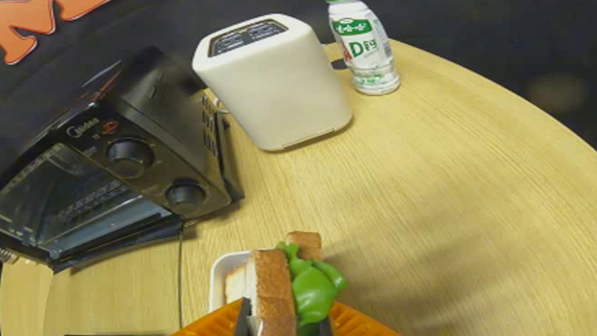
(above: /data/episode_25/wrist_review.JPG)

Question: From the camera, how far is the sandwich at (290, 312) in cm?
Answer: about 10.2 cm

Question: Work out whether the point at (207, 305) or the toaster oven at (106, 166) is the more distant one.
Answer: the point at (207, 305)

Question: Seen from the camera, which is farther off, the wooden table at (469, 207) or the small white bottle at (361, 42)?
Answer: the small white bottle

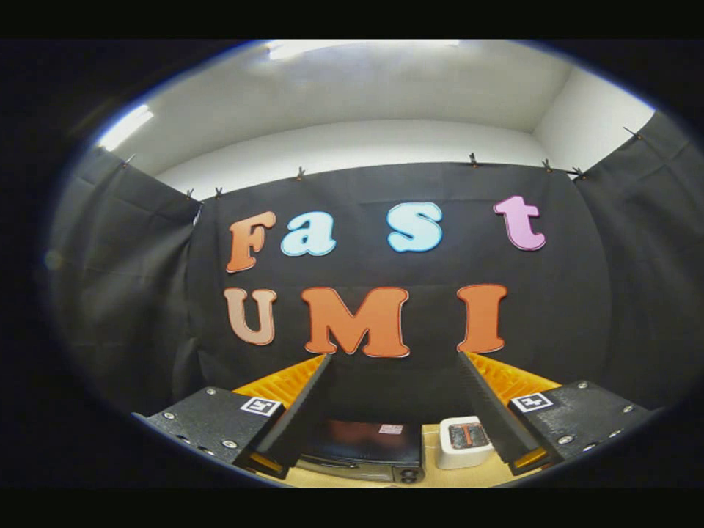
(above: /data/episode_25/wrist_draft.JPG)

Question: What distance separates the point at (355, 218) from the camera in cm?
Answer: about 81.1 cm

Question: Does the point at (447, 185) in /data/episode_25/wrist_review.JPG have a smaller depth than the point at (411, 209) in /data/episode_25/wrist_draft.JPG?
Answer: yes

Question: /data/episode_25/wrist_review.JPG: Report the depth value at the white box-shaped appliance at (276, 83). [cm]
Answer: about 28.0 cm

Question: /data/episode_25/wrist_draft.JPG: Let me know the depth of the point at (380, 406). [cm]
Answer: about 62.7 cm

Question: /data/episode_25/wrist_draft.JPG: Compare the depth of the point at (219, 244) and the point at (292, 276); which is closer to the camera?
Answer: the point at (292, 276)

